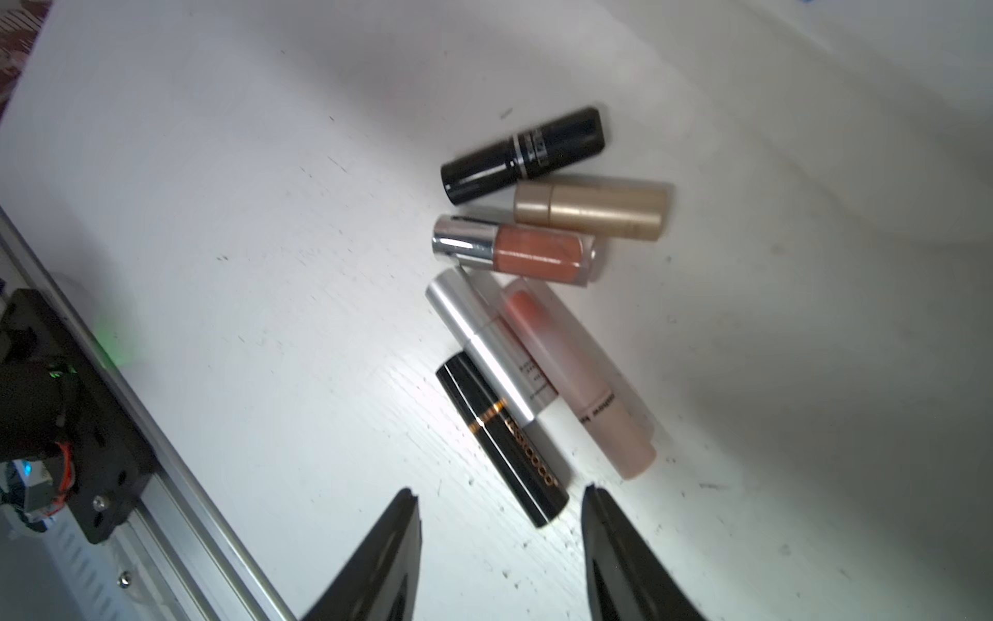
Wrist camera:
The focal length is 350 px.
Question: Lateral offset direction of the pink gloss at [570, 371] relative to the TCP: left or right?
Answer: right

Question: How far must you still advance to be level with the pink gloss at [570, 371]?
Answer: about 6.1 cm

